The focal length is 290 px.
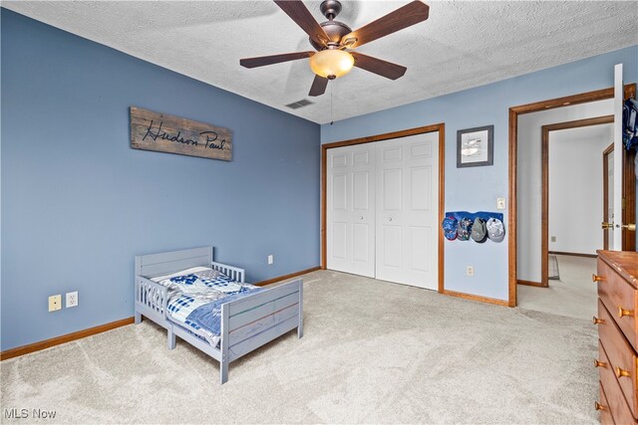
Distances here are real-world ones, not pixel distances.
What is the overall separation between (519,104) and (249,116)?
119 inches

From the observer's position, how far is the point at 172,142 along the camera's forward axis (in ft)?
9.16

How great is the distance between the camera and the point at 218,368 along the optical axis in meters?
1.89

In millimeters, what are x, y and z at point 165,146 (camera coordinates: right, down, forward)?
(-1472, -633, 2744)

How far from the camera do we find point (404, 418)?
4.79 ft

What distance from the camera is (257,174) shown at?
3.68 metres

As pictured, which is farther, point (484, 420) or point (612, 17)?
point (612, 17)

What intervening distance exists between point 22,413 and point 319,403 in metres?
1.55

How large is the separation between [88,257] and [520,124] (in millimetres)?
5168

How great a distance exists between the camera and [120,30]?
7.18 ft

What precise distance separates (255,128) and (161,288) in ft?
7.32

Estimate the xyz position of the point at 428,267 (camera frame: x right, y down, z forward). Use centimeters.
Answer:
(140, 70, 365)

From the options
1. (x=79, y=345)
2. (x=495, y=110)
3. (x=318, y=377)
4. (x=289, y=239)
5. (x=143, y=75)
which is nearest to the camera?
(x=318, y=377)

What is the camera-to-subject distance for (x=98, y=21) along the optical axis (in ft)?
6.84

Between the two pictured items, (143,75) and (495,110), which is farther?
(495,110)

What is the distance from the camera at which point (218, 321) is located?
1.82 metres

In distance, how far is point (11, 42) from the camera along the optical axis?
1.98 m

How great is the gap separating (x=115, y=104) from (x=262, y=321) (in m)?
2.23

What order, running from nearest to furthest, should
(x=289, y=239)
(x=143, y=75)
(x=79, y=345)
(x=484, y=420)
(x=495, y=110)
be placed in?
(x=484, y=420)
(x=79, y=345)
(x=143, y=75)
(x=495, y=110)
(x=289, y=239)

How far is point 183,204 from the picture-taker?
2934 mm

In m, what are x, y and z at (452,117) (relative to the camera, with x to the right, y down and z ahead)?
(1.59, -1.13, 3.41)

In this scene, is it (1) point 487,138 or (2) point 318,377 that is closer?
(2) point 318,377

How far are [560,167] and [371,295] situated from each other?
213 inches
